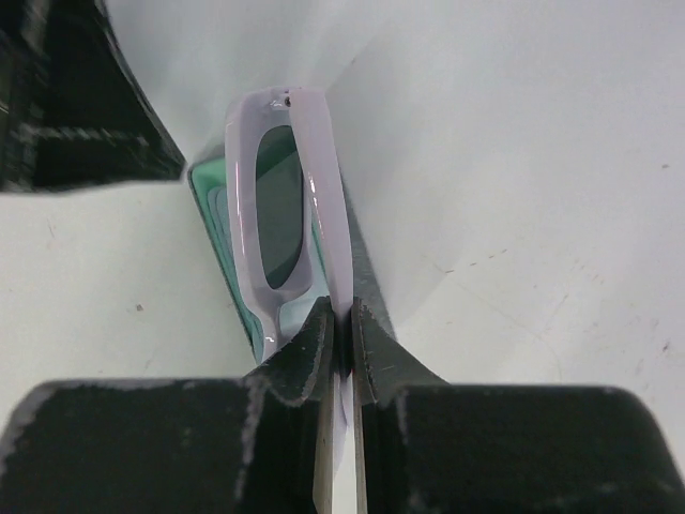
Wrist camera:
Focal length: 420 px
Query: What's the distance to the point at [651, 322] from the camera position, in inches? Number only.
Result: 13.2
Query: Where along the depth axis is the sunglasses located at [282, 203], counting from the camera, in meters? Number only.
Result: 0.133
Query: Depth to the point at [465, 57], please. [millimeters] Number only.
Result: 296
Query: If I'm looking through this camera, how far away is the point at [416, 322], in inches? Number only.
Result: 11.7
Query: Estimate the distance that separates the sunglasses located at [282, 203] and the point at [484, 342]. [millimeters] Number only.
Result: 227
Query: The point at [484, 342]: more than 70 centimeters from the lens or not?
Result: nope
